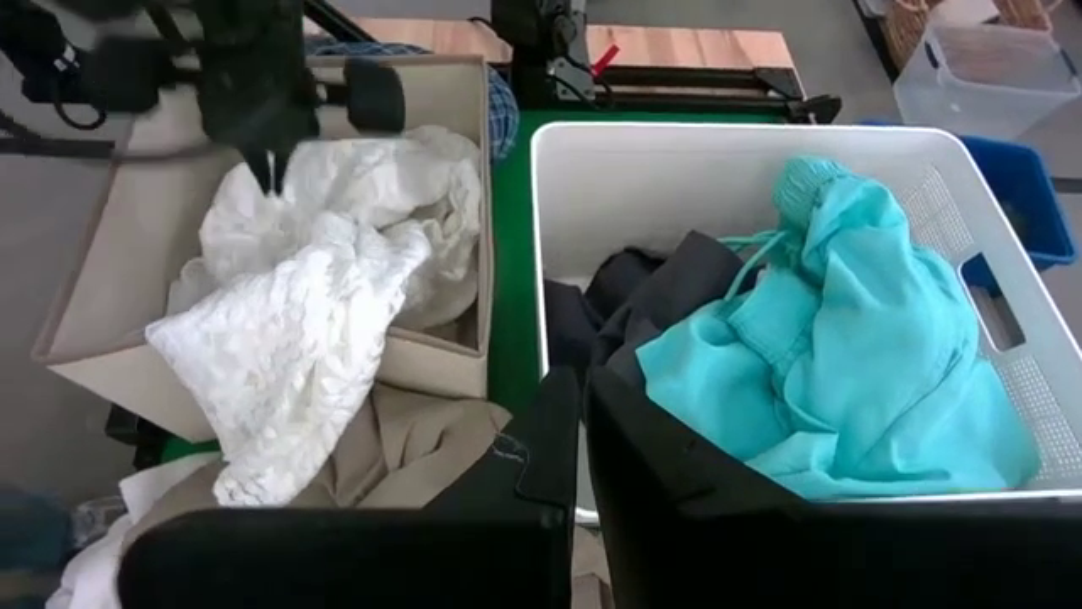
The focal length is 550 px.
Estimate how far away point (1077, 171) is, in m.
1.973
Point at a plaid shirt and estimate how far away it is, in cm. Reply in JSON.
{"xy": [504, 124], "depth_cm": 60.9}
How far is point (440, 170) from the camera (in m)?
0.457
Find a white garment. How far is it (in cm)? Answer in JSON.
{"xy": [310, 327], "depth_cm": 33.2}
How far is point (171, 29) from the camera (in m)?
0.314
